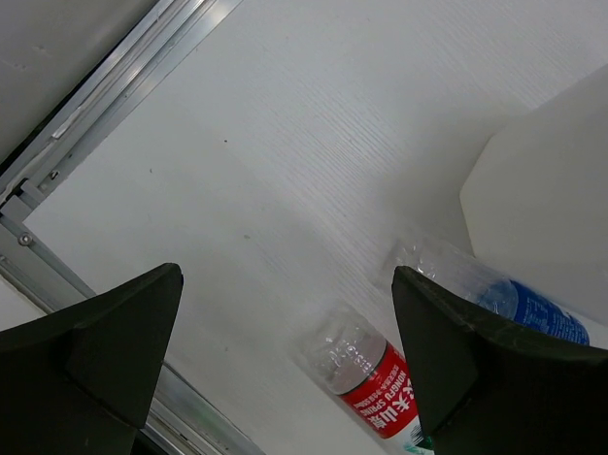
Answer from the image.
* **3D distance between the surface at (282, 113) and the surface at (464, 170):** 179 millimetres
* **3D distance between the surface at (390, 176) and the surface at (468, 27):** 159 millimetres
* **3D distance between the surface at (79, 146) and the surface at (15, 352):** 354 millimetres
* **camera-to-surface at (468, 27) distance:** 358 millimetres
* **depth at the surface at (79, 146):** 361 millimetres
* **the surface at (282, 113) distance to camera:** 350 millimetres
* **farther from viewpoint the surface at (390, 176) vs the surface at (15, 352):** The surface at (390, 176)
